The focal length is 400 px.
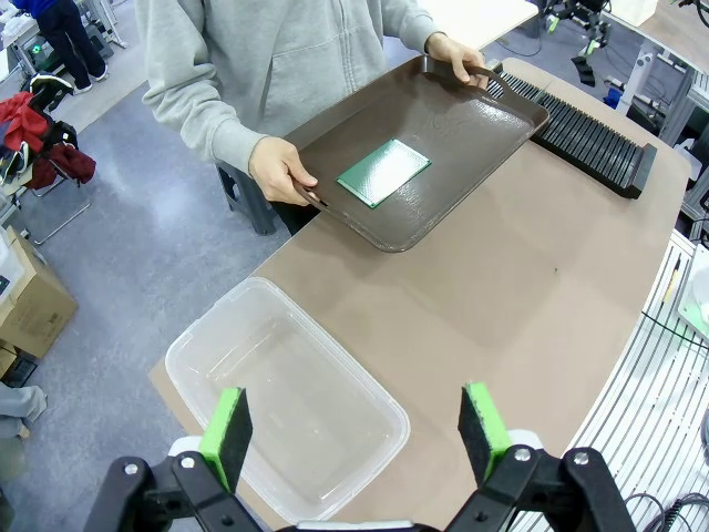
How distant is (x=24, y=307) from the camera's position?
4.509 ft

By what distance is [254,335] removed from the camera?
628 mm

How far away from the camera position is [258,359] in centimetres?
61.3

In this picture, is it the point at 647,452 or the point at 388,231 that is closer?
the point at 388,231

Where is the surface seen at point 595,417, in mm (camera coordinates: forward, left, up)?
(645, -468, -282)

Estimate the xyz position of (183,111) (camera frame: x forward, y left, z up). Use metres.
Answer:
(0.570, 0.275, 0.258)

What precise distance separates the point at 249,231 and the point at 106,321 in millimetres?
832

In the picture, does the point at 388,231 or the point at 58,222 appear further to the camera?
the point at 58,222

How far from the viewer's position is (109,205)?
200.3cm

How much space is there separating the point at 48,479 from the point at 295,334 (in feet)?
5.648

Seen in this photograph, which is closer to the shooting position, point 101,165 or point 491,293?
point 491,293

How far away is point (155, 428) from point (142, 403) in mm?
126

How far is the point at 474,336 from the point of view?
1.989 feet

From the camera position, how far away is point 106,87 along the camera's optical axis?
8.754ft

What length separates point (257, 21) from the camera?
54.0 cm

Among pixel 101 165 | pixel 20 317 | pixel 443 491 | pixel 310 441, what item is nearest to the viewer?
pixel 443 491

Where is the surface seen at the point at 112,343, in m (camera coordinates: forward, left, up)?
(1.600, 1.115, -0.327)

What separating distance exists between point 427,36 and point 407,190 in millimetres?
338

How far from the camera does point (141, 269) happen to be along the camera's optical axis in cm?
177.2

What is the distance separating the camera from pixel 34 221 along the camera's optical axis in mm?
2038

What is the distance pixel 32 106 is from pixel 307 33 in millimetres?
1855

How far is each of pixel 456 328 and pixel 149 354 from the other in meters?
1.443

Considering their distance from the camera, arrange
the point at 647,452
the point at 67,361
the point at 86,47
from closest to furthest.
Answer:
1. the point at 647,452
2. the point at 67,361
3. the point at 86,47
